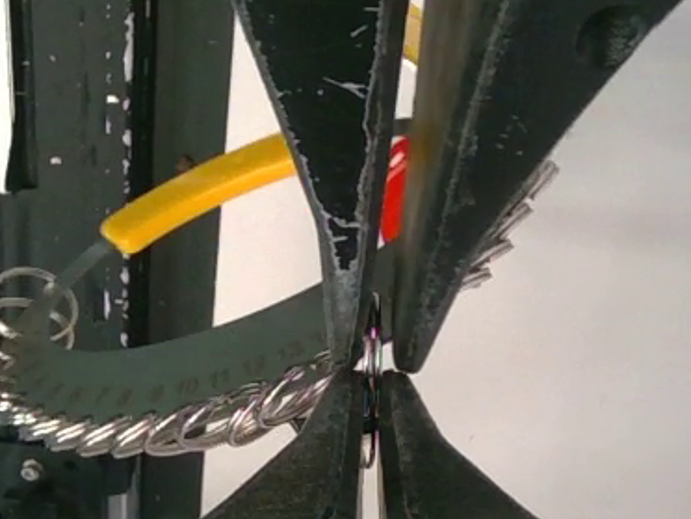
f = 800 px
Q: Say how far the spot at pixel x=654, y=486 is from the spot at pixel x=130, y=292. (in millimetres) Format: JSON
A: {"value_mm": 302}
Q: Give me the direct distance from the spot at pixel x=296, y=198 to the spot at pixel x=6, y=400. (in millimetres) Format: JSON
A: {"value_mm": 207}
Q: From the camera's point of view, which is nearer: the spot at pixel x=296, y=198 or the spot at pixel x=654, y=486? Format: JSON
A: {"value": "spot at pixel x=296, y=198"}
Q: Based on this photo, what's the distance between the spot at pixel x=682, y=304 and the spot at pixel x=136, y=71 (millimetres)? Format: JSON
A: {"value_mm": 276}
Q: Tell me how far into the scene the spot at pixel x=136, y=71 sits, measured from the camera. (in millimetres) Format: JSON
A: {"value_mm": 340}
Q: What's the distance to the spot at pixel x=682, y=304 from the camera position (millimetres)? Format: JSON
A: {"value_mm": 387}
